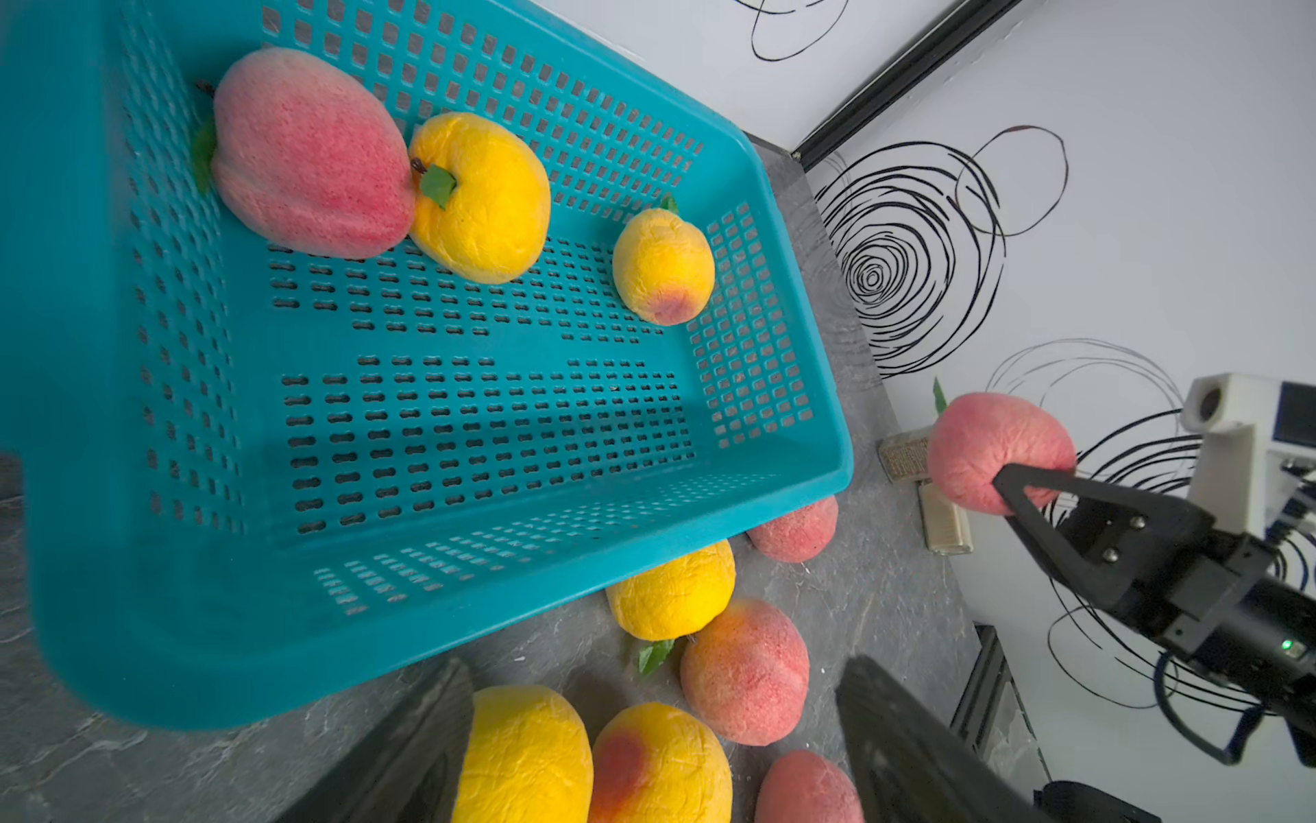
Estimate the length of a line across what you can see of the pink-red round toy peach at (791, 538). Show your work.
True span ≈ 6.2 cm
Edge pixels: (760, 552), (836, 520)
Span in the image = sqrt((836 - 760)^2 + (552 - 520)^2) = 82 px
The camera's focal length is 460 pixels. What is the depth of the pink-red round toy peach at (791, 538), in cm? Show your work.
Distance = focal length * true span / span in the image = 460 * 6.2 / 82 = 34.8 cm
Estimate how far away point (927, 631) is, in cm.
54.5
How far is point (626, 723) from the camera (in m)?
0.23
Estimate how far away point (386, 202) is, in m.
0.20
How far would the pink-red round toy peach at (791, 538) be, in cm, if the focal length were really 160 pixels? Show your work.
Distance = focal length * true span / span in the image = 160 * 6.2 / 82 = 12.1 cm
